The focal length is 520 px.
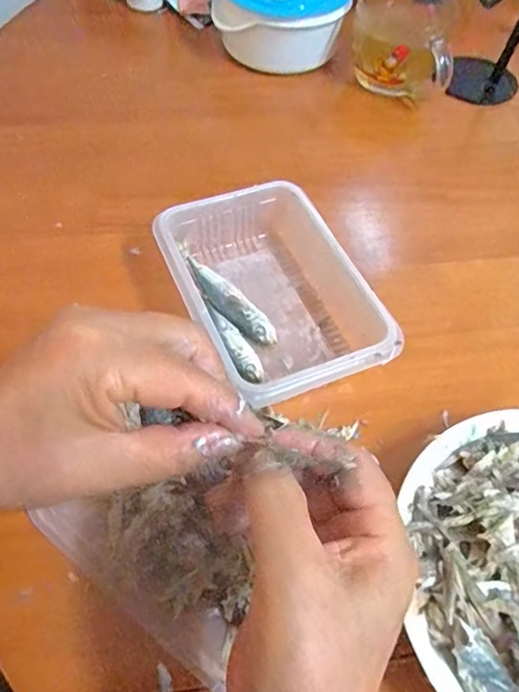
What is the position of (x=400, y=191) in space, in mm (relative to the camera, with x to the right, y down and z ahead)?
(139, -154, 522)

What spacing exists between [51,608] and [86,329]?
7.87 inches

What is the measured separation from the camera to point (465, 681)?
273 millimetres

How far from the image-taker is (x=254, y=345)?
1.305ft

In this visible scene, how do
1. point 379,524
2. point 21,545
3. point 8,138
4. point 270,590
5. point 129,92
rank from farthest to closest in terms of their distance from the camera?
point 129,92
point 8,138
point 21,545
point 379,524
point 270,590

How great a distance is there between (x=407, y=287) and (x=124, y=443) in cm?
31.6

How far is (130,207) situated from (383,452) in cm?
30.8

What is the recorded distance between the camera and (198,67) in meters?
0.617

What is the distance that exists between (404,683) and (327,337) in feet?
0.744

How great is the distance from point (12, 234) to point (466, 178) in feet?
1.467

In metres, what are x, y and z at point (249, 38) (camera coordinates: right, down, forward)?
(-0.013, -0.352, 0.594)

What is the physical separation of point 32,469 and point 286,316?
0.260 metres

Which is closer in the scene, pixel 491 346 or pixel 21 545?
pixel 21 545

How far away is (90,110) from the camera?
55.0cm

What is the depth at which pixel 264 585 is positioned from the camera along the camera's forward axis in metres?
0.184

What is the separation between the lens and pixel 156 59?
628mm

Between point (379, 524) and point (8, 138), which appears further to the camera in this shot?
point (8, 138)

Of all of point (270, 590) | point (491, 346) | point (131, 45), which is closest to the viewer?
point (270, 590)

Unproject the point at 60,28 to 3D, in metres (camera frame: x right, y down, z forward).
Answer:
(-0.253, -0.401, 0.645)

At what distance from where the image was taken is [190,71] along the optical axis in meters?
0.611

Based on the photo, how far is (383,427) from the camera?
0.377 m

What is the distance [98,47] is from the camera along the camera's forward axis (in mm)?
635

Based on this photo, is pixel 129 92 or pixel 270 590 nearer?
pixel 270 590
